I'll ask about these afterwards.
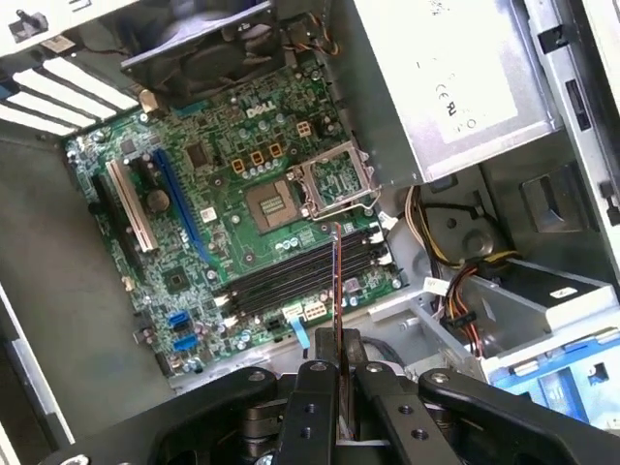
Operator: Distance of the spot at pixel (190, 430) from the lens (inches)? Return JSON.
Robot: {"answer_in": 3.5}
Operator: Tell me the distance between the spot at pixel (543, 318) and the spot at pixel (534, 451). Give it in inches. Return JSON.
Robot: {"answer_in": 6.3}
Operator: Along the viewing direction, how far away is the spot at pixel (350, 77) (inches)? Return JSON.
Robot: {"answer_in": 11.2}
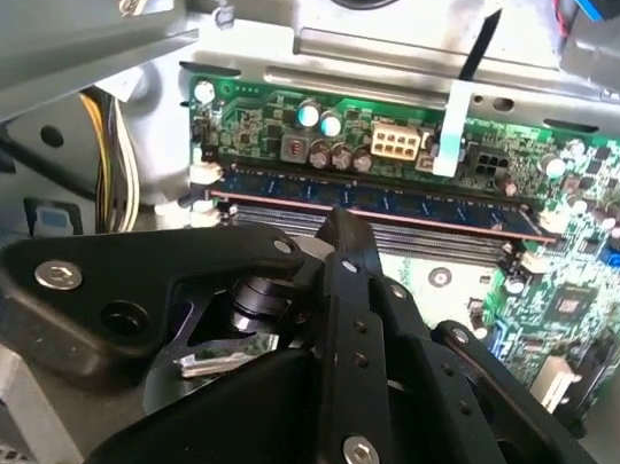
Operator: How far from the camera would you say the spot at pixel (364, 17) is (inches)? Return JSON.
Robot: {"answer_in": 7.3}
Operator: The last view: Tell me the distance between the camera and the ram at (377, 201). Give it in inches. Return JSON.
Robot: {"answer_in": 7.1}
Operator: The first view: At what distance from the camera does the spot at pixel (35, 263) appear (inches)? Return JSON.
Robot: {"answer_in": 10.6}
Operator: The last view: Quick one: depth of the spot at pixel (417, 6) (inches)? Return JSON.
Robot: {"answer_in": 7.2}
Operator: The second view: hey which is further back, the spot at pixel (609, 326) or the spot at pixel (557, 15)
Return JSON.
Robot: {"answer": "spot at pixel (609, 326)"}
